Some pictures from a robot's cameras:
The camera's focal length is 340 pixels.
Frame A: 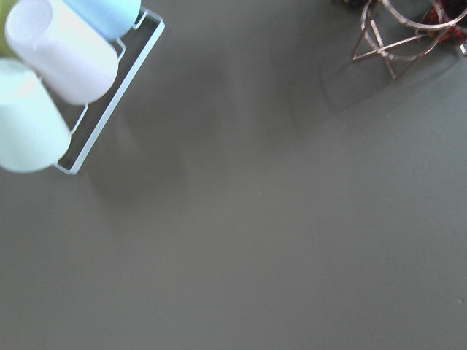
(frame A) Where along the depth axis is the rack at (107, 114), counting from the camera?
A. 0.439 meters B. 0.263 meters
A.
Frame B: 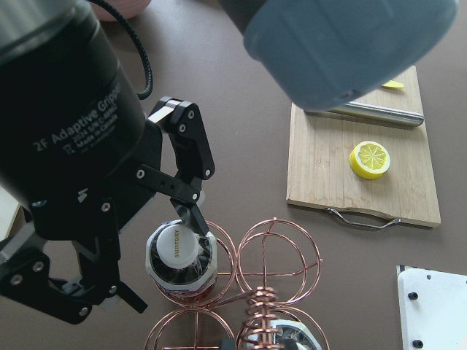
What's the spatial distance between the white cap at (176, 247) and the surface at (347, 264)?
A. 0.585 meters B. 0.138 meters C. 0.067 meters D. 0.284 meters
D.
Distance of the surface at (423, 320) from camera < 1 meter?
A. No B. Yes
B.
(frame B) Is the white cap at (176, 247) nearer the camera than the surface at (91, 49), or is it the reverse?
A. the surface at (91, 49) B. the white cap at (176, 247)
A.
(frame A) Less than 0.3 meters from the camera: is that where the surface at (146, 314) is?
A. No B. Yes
A.
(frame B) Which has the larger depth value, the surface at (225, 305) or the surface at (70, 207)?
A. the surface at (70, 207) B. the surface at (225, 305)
B.
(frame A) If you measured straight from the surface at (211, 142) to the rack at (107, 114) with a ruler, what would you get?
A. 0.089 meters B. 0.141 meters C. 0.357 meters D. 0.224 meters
B.
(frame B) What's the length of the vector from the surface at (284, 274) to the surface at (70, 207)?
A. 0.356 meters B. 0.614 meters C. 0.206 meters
A.
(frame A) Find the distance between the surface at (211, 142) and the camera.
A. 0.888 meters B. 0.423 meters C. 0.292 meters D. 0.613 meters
B.
